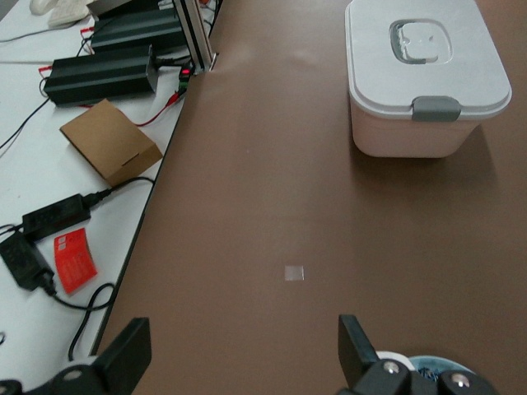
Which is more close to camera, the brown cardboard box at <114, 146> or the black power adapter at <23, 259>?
The black power adapter.
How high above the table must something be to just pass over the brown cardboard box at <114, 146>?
2.0 in.
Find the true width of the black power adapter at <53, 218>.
2.0 in.
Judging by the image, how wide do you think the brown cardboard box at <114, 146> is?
4.5 in.
